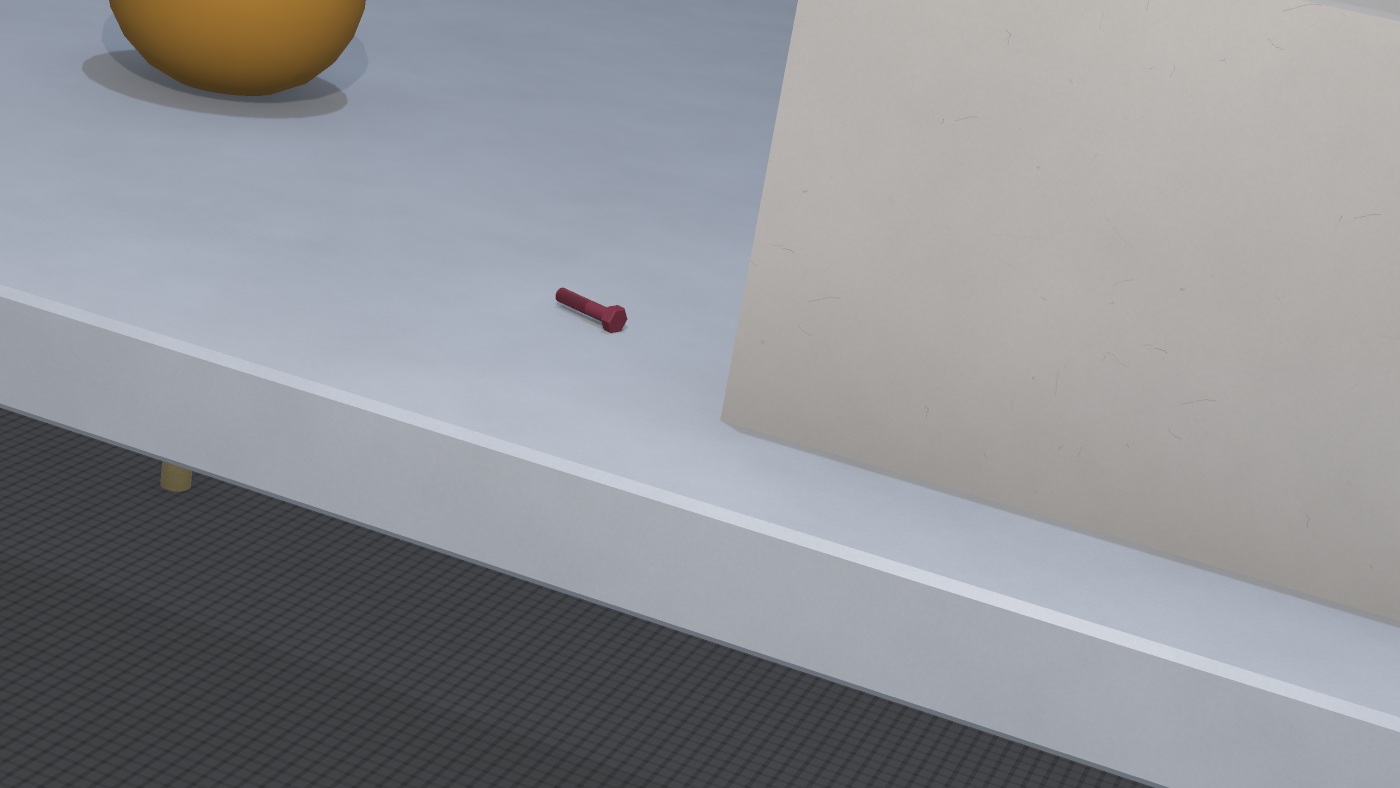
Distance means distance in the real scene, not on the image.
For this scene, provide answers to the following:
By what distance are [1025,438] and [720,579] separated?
7.6 cm

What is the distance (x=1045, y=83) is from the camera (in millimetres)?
456

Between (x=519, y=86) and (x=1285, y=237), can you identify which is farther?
(x=519, y=86)

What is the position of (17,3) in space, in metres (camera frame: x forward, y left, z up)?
(0.787, 0.245, 0.140)

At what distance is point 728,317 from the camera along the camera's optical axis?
578 mm

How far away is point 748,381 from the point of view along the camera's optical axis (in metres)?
0.498

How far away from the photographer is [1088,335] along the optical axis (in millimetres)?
467

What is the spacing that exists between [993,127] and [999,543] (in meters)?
0.088

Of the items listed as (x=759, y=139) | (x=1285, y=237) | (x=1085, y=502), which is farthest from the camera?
(x=759, y=139)

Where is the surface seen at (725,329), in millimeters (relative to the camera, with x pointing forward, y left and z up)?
(568, -7, 17)

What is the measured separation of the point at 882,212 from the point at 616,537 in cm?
9.1

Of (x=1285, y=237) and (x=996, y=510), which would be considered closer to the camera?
(x=1285, y=237)

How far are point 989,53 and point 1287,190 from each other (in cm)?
6.7

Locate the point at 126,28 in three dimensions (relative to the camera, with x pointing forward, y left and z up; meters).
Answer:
(0.691, 0.181, 0.115)

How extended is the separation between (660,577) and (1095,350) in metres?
0.104

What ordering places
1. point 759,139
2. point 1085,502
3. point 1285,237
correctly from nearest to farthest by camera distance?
point 1285,237
point 1085,502
point 759,139

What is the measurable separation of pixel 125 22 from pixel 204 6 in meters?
0.035

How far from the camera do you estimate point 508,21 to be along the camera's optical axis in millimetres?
913

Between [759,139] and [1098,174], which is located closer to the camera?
[1098,174]

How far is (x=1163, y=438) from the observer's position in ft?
1.531

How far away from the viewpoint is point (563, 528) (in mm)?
466

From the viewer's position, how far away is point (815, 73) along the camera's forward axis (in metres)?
0.474

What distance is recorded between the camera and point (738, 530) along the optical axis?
0.451m
